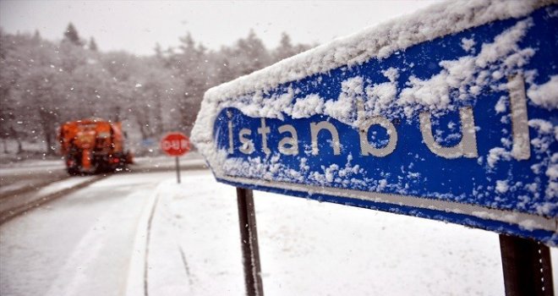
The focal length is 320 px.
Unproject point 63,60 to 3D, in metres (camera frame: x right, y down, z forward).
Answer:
(-33.06, -13.44, 48.50)

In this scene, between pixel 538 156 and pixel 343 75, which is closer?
pixel 538 156

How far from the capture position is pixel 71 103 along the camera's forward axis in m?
41.2

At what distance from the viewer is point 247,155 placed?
1374mm

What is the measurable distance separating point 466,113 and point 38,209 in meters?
9.59

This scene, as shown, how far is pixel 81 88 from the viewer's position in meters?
42.7

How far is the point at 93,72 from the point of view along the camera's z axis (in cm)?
4438

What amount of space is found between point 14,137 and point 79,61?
15.2 metres

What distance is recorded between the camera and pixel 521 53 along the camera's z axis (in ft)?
1.68

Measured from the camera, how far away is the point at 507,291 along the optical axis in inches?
26.3

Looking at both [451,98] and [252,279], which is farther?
[252,279]

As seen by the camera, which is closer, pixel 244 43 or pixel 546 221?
pixel 546 221

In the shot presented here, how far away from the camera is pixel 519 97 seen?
0.52 metres

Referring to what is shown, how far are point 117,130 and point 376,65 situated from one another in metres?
20.7

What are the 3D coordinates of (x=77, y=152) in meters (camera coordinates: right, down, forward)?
(-10.32, 0.24, 16.16)

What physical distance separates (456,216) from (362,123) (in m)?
0.31

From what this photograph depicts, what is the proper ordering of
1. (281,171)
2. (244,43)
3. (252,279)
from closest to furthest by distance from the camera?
(281,171), (252,279), (244,43)

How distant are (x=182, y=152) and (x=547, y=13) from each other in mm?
10116

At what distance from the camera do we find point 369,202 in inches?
33.8

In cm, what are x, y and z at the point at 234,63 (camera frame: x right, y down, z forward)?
(-638, -1221, 4534)

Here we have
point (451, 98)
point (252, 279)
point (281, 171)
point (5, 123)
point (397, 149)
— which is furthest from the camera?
point (5, 123)

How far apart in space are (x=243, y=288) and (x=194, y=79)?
43.5 meters

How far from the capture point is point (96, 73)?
44719 millimetres
